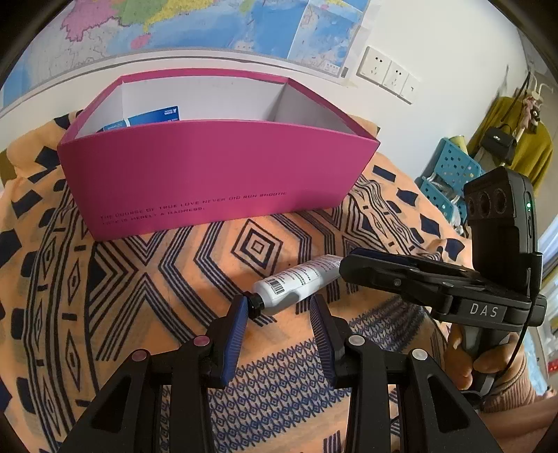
the white tube seen at [296, 285] vs the open pink box seen at [216, 174] farther: the open pink box
measured depth of pixel [313, 427]: 10.9 cm
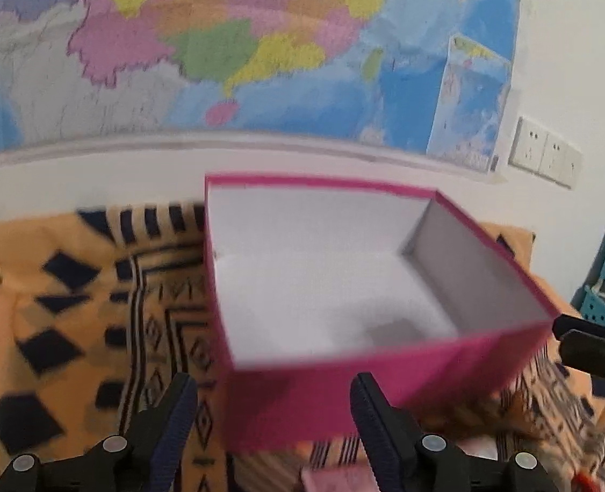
the small pink packet seen at [347, 491] vs the patterned cloth seen at [57, 346] farther: the patterned cloth
measured depth of pixel [285, 411]: 16.8 cm
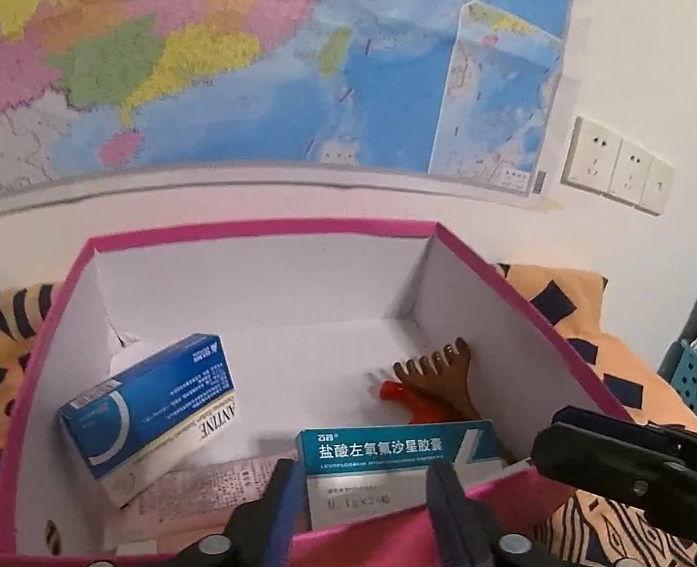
pixel [412, 51] vs pixel [24, 385] farther: pixel [412, 51]
measured depth of pixel [478, 280]: 29.6 cm
